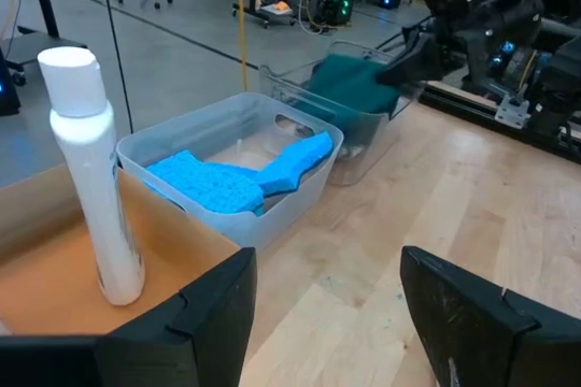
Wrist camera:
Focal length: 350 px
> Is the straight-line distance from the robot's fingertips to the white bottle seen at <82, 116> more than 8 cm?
yes
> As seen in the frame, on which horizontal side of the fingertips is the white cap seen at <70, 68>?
left
